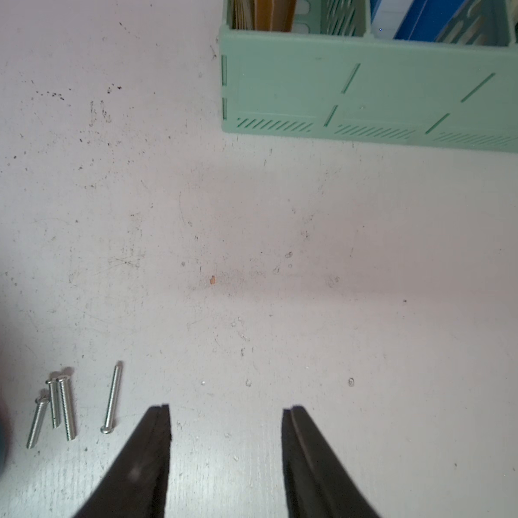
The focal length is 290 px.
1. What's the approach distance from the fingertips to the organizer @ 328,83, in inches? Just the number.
6.1
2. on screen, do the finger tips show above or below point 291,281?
below
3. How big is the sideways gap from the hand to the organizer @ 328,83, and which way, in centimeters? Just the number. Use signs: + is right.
6.1
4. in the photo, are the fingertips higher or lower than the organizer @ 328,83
lower
